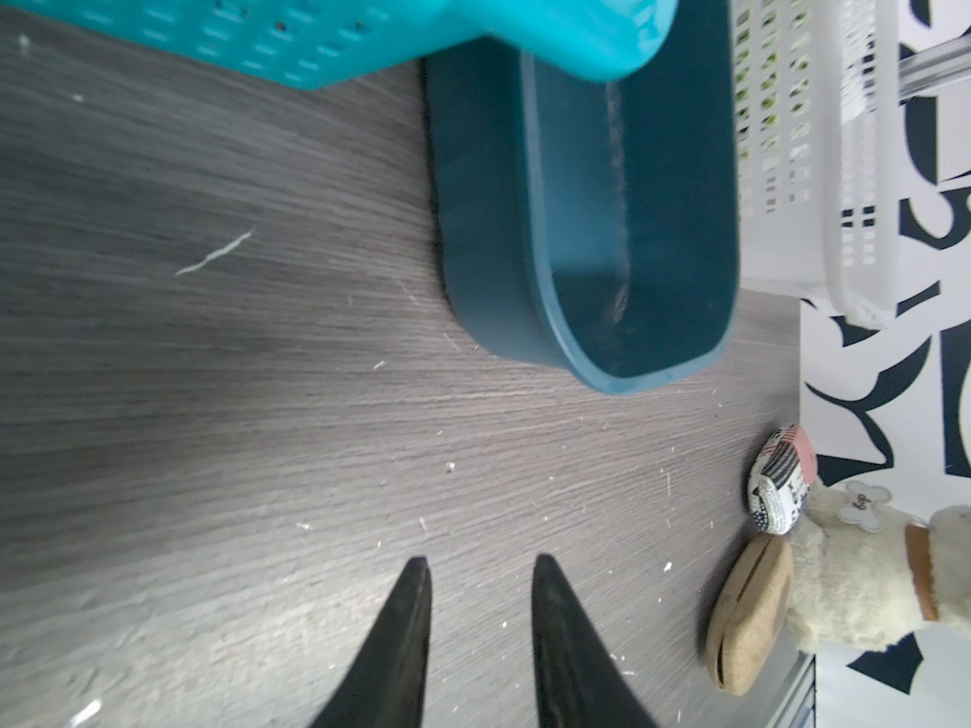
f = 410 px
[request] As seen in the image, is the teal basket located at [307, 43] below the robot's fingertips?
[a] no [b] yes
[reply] [a]
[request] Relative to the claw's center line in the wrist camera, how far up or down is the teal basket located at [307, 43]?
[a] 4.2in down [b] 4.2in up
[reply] [b]
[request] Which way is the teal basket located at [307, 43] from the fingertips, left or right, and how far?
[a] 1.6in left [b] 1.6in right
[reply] [a]
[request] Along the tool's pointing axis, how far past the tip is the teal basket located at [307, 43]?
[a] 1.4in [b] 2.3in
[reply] [b]
